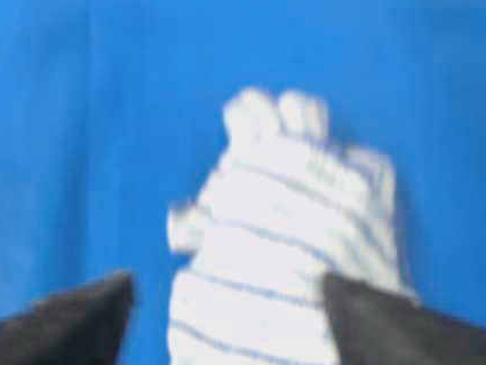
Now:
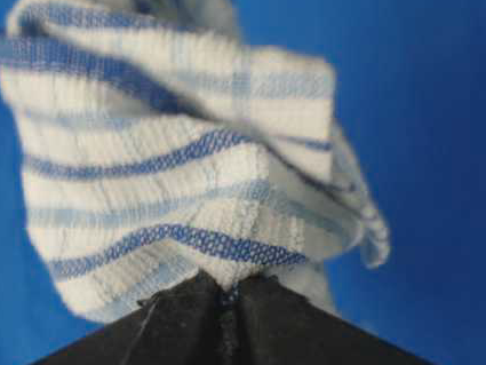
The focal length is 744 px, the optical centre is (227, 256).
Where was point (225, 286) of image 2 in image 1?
moved
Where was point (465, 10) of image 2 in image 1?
out of view
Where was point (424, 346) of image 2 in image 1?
out of view
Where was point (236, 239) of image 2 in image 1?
out of view
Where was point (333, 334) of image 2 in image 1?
on the gripper
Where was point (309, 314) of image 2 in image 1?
on the gripper
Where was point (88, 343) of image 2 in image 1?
on the gripper
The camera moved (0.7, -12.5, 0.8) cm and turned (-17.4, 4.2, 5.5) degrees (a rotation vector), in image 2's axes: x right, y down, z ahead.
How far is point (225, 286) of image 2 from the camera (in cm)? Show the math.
Same point in image 1: it moved, so can't triangulate
Depth by eye ≈ 14.0 cm
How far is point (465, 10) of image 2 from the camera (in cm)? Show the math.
Same point in image 1: out of view, so can't triangulate
Depth by eye ≈ 39.1 cm
